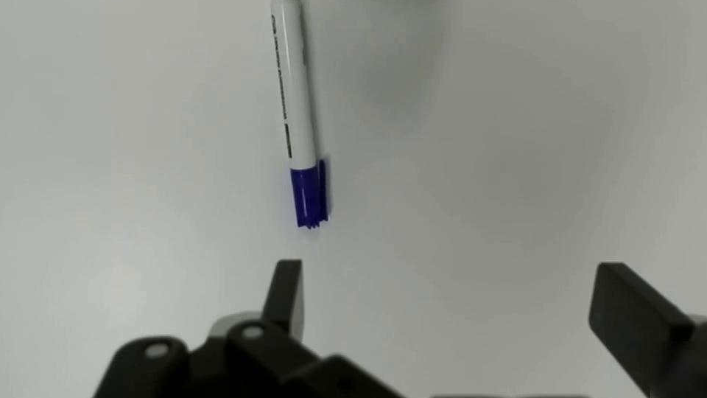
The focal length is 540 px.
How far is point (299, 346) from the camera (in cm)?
11.2
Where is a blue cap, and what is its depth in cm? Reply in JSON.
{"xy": [308, 180], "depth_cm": 31.1}
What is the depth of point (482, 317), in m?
0.372
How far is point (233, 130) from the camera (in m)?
0.310
